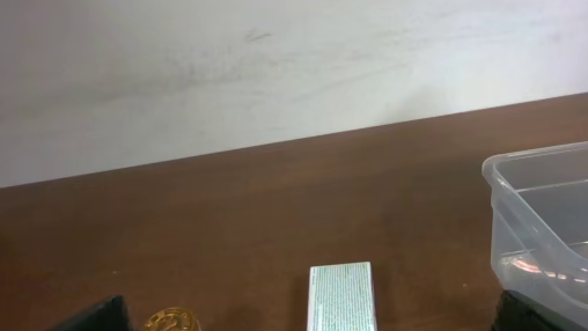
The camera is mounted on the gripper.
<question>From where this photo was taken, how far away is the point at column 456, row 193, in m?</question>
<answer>around 0.418m</answer>
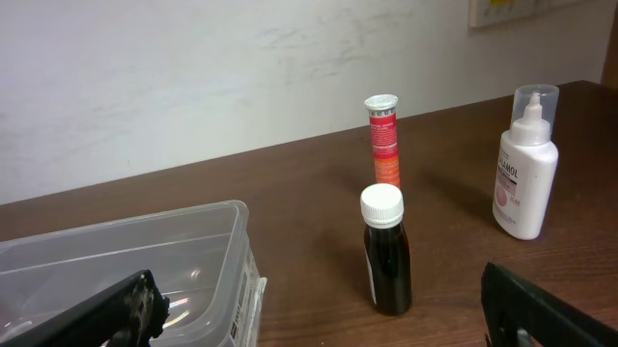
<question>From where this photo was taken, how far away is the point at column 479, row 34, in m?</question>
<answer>around 0.541m</answer>
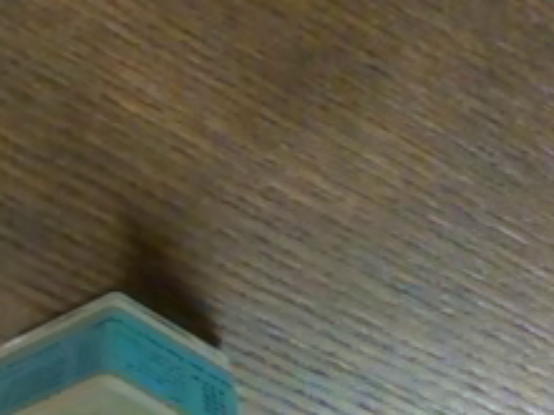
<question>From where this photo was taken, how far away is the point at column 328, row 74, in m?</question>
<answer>around 0.129m</answer>
